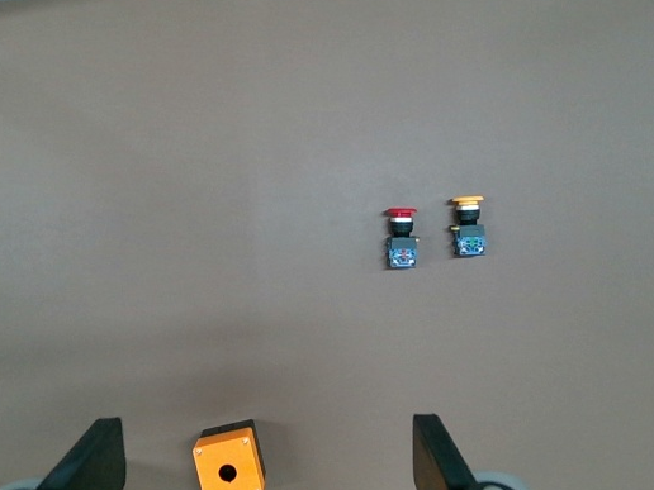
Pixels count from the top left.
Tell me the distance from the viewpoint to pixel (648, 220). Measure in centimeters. Roughly 67.7 centimeters from the viewpoint.
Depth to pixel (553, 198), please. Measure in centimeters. I'd say 66.9 centimeters.
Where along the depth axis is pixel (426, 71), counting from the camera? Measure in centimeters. About 65.9 centimeters.
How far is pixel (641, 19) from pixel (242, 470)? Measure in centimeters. Approximately 78.3 centimeters.
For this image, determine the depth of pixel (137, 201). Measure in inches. It's 25.2 inches away.
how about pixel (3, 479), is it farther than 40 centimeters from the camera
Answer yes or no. yes
